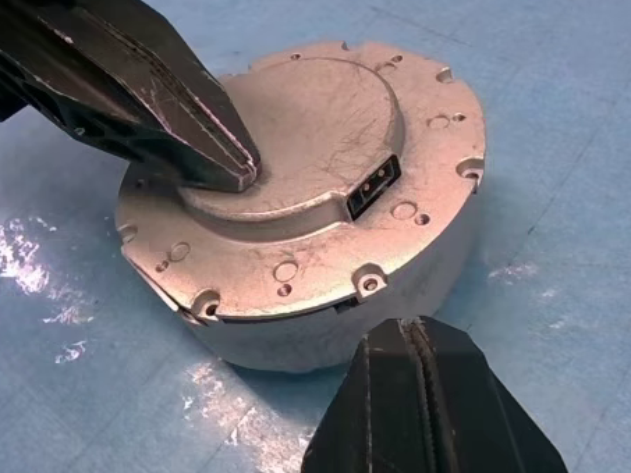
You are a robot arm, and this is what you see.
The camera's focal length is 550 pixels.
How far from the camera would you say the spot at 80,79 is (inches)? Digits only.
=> 4.9
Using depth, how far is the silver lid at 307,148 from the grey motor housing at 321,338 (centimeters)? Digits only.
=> 4.5
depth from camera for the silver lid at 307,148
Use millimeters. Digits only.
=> 134
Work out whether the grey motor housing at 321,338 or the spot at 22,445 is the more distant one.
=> spot at 22,445
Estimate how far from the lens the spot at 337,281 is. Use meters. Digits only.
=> 0.118
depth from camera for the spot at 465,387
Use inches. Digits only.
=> 2.8
